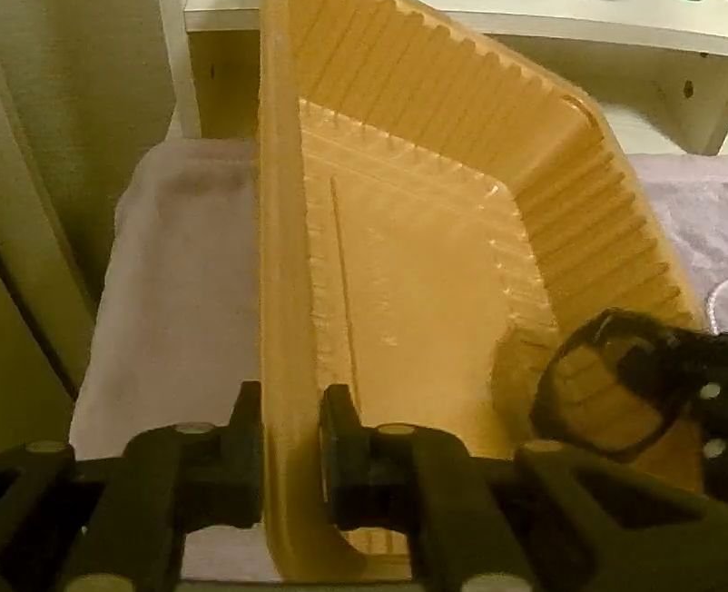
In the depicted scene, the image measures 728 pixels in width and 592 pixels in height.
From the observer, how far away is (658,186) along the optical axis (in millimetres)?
385

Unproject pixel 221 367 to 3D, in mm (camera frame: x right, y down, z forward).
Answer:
(-64, 33, 299)

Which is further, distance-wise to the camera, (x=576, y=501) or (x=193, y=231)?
(x=193, y=231)

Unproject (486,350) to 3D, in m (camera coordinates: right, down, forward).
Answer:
(0.054, 0.024, 0.291)

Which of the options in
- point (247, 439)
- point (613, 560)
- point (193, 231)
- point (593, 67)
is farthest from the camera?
point (593, 67)

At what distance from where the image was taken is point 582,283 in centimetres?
32.3

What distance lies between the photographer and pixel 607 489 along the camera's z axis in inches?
3.26

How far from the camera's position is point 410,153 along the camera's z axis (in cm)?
34.4

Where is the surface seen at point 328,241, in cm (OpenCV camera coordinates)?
(-1.5, -2.2, 27.5)

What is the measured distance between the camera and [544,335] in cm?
31.7

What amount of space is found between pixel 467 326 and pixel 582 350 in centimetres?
5.3

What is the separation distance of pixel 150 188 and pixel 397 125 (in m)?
0.143

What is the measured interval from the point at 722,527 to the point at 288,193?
5.20 inches

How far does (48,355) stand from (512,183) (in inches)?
21.22

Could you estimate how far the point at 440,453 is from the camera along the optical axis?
3.83 inches

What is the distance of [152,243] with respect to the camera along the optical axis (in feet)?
1.113

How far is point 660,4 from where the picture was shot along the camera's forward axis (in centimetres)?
34.4

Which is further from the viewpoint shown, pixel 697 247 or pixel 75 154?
pixel 75 154

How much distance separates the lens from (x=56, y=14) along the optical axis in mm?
409

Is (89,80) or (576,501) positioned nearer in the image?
(576,501)

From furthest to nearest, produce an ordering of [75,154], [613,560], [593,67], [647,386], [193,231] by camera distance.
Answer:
[75,154]
[593,67]
[193,231]
[647,386]
[613,560]

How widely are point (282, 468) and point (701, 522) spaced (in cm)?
7.6
